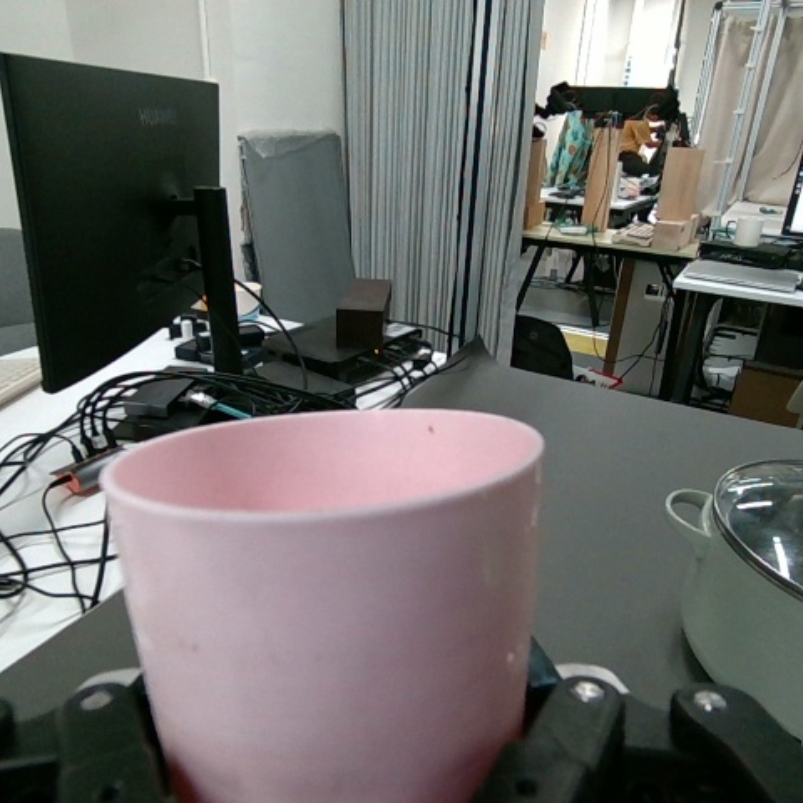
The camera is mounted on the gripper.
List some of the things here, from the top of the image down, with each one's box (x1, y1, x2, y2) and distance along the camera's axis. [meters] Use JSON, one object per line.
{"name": "gray curtain", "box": [343, 0, 542, 348], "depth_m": 2.232}
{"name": "brown box", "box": [657, 147, 704, 221], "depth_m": 2.337}
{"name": "brown box", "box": [652, 214, 699, 251], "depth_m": 2.390}
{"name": "white mug", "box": [733, 216, 765, 248], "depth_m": 2.277}
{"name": "white keyboard", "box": [612, 222, 654, 248], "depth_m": 2.518}
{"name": "silver laptop", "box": [684, 261, 798, 293], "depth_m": 2.100}
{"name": "brown box", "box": [336, 278, 391, 348], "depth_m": 1.109}

